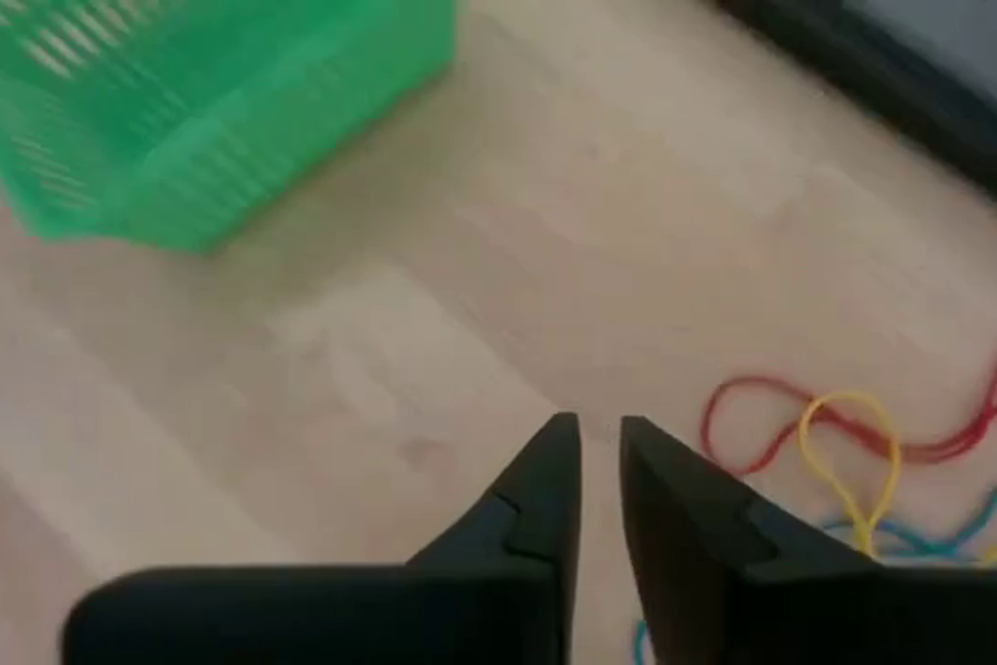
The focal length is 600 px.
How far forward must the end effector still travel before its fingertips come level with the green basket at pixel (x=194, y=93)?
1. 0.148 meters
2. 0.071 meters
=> 1
